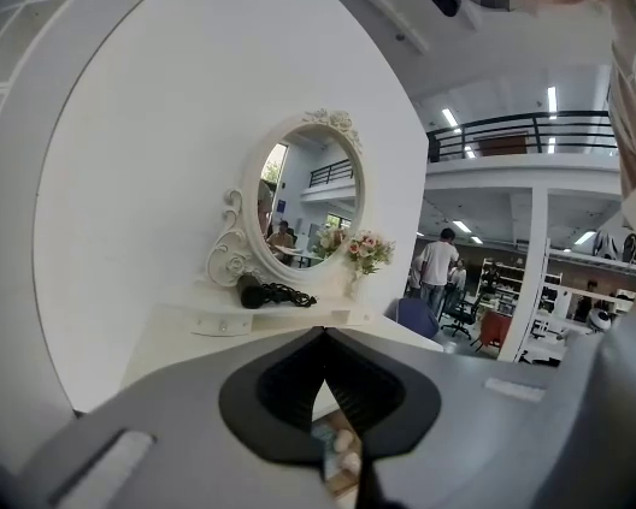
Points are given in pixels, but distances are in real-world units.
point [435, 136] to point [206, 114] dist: 402 centimeters
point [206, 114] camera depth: 41 centimeters
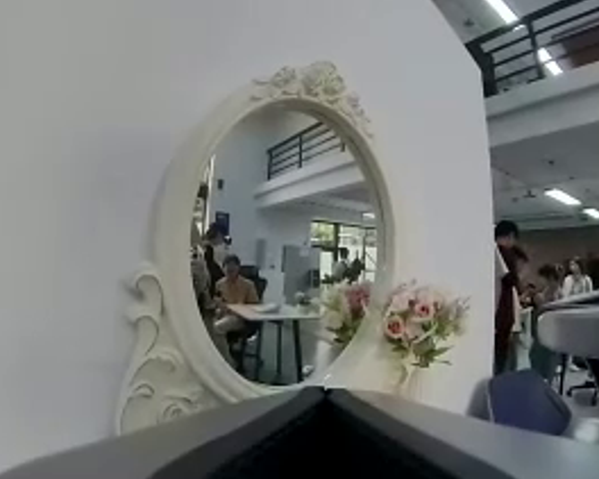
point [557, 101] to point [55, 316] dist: 331 centimeters
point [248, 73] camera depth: 60 centimeters
